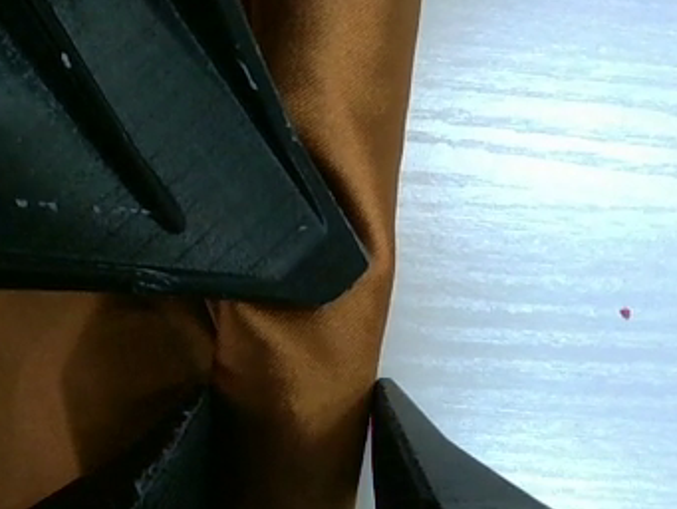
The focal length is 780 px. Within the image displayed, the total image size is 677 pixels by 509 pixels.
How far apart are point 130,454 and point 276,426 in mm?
40

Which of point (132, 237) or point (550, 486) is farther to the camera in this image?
point (550, 486)

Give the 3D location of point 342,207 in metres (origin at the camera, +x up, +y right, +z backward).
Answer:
(0.008, 0.001, -0.144)

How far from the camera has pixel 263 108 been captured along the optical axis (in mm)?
118

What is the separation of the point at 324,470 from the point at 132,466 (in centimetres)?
5.2

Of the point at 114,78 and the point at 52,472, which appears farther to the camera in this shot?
the point at 52,472

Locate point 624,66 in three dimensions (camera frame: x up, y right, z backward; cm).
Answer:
(3.6, 5.5, -15.6)

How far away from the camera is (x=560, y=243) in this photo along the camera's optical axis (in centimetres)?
15.6

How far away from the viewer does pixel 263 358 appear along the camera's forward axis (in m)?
0.141

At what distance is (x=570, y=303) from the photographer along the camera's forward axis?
0.511ft

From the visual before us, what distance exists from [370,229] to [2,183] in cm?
6.9

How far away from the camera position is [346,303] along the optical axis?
0.143 meters

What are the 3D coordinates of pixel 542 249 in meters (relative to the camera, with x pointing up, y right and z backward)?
(0.001, 0.040, -0.156)

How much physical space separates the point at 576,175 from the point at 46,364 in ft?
0.365

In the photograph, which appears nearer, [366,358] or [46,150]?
[46,150]

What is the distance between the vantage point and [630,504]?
0.156 metres

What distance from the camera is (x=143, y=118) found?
4.20 inches

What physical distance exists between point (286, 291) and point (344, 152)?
0.029m

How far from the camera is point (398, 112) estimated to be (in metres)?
0.150

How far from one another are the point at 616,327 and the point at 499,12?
6.6cm

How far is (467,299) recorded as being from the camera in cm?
15.5
